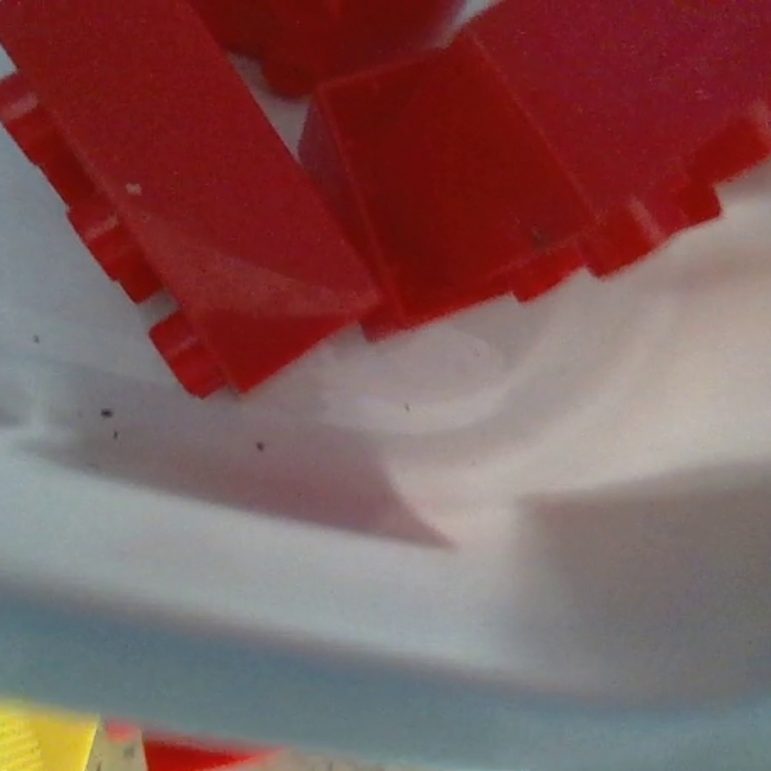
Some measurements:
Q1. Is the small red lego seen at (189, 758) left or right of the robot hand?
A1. My answer: left.

